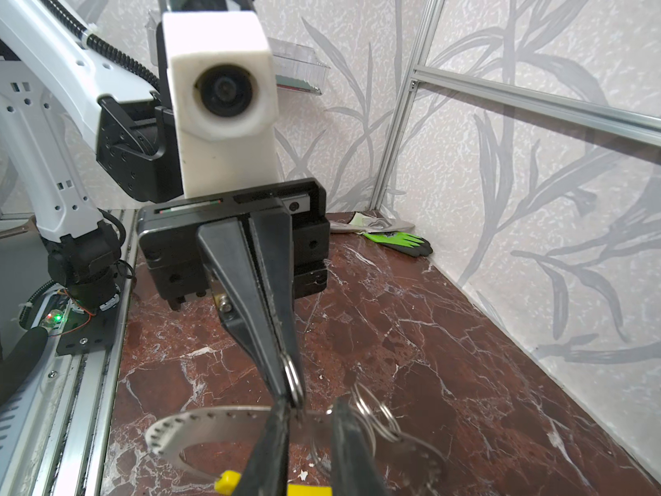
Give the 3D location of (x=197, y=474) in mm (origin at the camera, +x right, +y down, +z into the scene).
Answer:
(-153, 243, 305)

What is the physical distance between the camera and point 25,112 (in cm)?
28.1

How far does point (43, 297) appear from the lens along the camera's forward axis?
43.6 centimetres

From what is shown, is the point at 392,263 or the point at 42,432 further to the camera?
the point at 392,263

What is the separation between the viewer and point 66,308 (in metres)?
0.428

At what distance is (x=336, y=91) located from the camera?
2.507ft

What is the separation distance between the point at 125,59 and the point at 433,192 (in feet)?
2.408

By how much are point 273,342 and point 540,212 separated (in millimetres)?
648

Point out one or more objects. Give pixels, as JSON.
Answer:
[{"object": "keyring", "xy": [195, 425]}, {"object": "small silver split ring", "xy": [292, 380]}]

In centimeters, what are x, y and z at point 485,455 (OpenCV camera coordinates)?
(21.6, 27.3, 41.0)

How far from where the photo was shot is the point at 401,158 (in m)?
0.901

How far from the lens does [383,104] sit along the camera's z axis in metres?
0.842

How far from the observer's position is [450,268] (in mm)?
768

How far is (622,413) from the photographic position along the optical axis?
50.0 cm

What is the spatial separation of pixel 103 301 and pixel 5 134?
25.5 cm

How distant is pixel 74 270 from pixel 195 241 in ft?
1.240

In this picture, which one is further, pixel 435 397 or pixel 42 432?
pixel 435 397

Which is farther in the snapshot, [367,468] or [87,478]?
[87,478]
